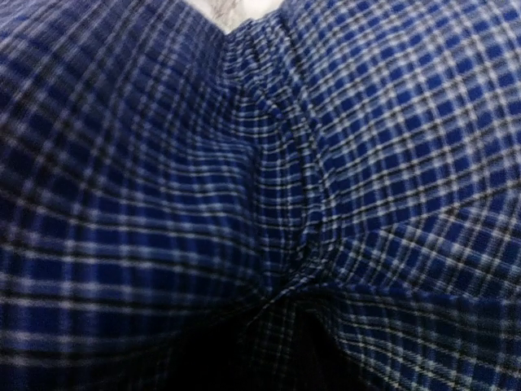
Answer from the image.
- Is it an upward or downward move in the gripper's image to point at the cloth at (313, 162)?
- Up.
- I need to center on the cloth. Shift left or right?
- Right.
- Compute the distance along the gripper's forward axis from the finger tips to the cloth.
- 2.9 cm.
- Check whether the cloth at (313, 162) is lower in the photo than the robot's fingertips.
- No.
